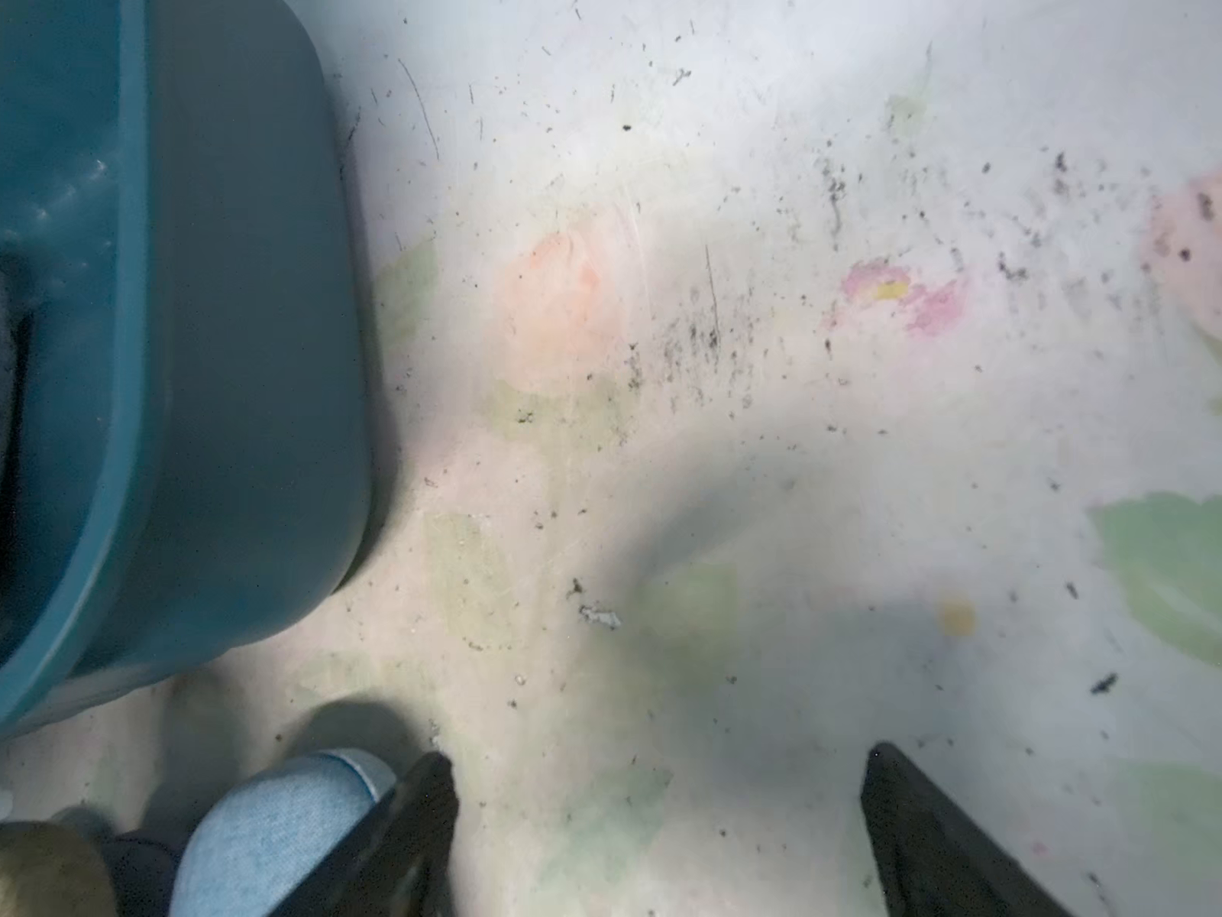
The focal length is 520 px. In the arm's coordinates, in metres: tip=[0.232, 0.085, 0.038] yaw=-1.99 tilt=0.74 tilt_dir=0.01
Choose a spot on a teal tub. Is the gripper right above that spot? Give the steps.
Teal tub: pixel (122, 150)
Going straight down, the gripper lands at: (688, 726)
Gap right in the image: about -0.092 m
Gap up in the image: about 0.108 m
Image right, in the arm's axes = (cos(yaw), sin(yaw)) = (cos(-1.99), sin(-1.99)) = (-0.407, -0.913)
Image up, in the arm's axes = (-sin(yaw), cos(yaw)) = (0.913, -0.407)
Move = gap right * image right + gap up * image up = -0.092 * (-0.407, -0.913) + 0.108 * (0.913, -0.407) = (0.136, 0.040) m
Target = tip + move = (0.232, 0.085) + (0.136, 0.040) = (0.368, 0.125) m
Distance to move = sqrt(0.136^2 + 0.040^2) = 0.142 m
Lined up (within 0.02 m)? 0.142 >= 0.02, so no
